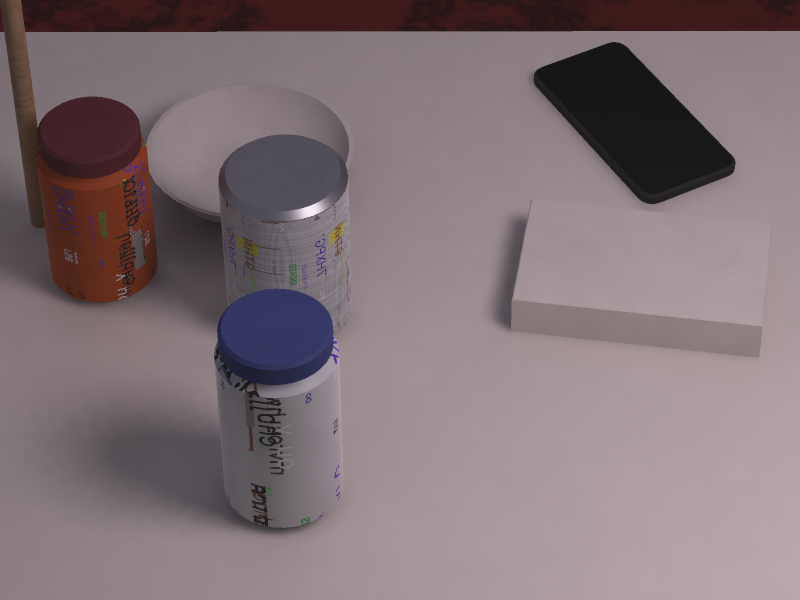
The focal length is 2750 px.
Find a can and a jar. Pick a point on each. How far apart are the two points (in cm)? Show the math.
Can: at (287, 221), depth ≈ 154.0 cm
Jar: at (279, 408), depth ≈ 144.3 cm
Gap in the image plane ≈ 10.1 cm
Depth gap = 154.0 - 144.3 = 9.7 cm
Total distance = sqrt(gap in the image plane^2 + depth gap^2) = sqrt(10.1^2 + 9.7^2) = 14.0 cm
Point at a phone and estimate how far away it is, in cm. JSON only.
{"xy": [634, 123], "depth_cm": 174.8}
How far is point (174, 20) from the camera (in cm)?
296.1
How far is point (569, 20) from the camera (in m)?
2.955
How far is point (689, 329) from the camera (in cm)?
160.0
